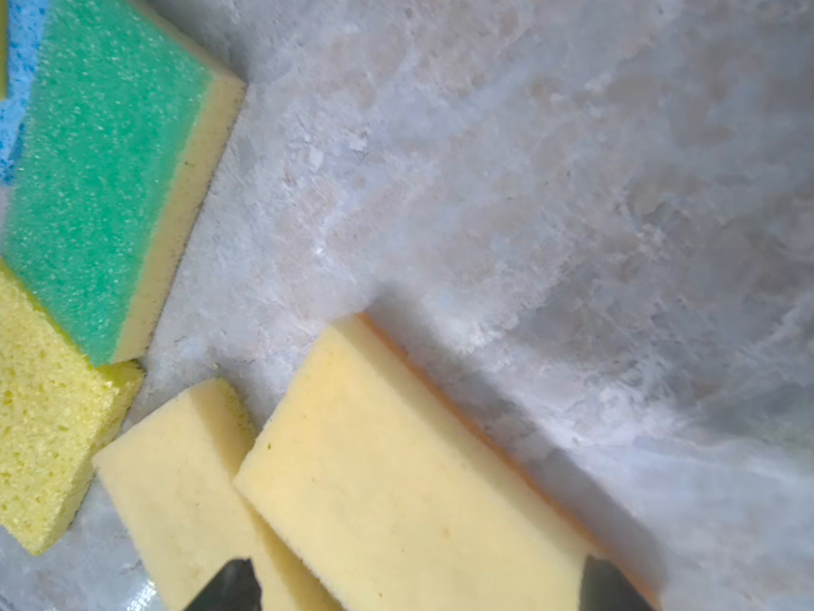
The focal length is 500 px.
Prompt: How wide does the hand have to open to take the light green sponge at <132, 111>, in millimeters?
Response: 72 mm

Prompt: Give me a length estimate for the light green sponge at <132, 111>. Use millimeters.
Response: 115 mm

